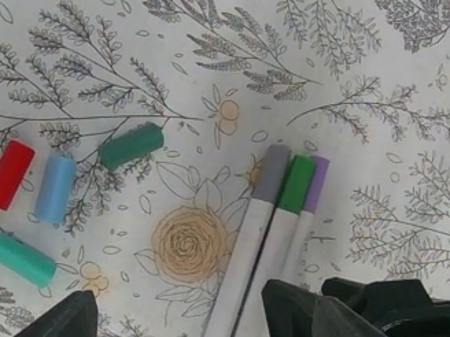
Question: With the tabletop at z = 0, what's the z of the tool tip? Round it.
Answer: approx. 6 inches

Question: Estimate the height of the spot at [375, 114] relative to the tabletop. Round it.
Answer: approx. 0 inches

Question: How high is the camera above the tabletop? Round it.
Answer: approx. 11 inches

